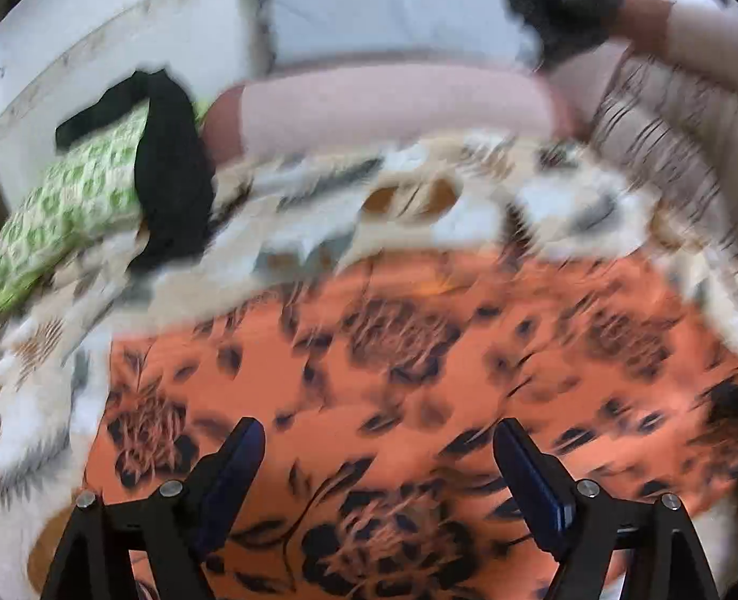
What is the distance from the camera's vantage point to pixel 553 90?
0.57m

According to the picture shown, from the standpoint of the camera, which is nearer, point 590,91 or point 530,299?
point 530,299

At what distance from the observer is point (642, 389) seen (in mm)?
153

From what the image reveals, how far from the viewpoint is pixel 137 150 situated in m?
0.38

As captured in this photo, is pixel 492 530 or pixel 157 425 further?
pixel 157 425

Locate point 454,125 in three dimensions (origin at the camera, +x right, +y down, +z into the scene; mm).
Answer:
(159, -335, 545)

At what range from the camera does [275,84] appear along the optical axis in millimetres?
529

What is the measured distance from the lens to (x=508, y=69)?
57.7cm

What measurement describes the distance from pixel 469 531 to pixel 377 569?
0.04m

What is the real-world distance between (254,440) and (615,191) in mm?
628

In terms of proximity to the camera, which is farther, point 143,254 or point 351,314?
point 143,254

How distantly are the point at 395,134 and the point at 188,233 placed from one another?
38.6cm

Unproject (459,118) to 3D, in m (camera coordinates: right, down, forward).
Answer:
(0.169, -0.352, 0.542)

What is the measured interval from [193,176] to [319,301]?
1.172ft

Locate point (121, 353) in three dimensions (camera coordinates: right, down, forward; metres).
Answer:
(-0.194, 0.036, 0.200)

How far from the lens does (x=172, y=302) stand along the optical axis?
298 millimetres

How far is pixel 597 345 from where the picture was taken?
187 mm

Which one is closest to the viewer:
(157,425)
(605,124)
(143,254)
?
(157,425)

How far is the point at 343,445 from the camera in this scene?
155mm

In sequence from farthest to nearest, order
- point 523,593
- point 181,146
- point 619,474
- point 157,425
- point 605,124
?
point 605,124 > point 181,146 > point 157,425 > point 619,474 > point 523,593

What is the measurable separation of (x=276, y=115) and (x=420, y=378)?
54.1 centimetres

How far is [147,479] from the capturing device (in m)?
0.14

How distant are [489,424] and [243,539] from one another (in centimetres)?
14.0
